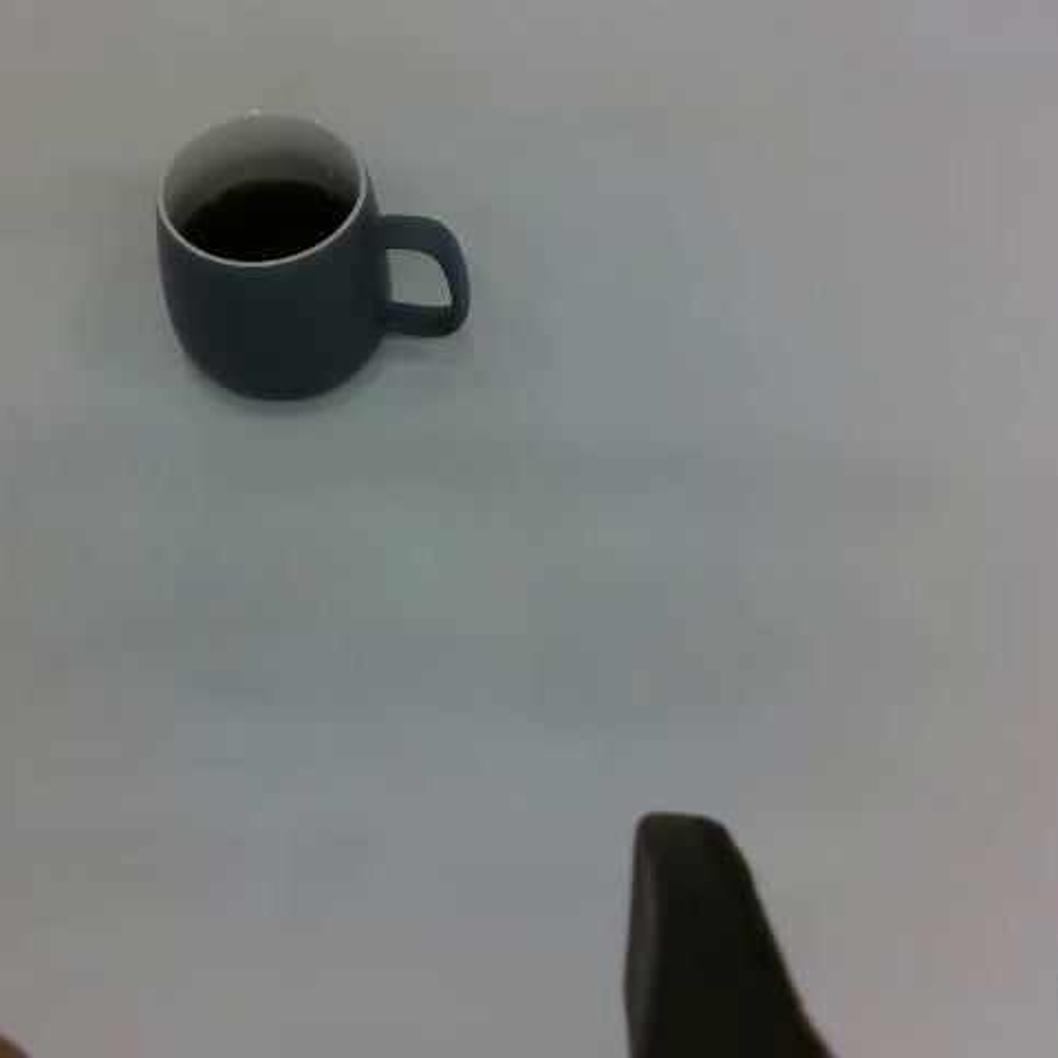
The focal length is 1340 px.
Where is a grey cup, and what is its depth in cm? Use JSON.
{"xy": [272, 276], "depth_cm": 45.7}
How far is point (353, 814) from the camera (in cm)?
43.3
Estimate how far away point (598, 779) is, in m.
0.44
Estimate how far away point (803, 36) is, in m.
0.60
